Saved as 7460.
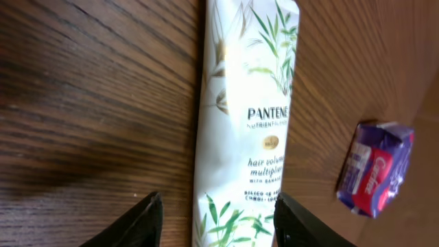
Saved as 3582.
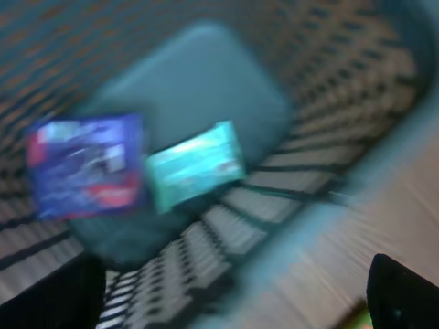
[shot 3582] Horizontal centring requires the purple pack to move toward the right.
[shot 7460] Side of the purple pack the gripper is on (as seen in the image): left
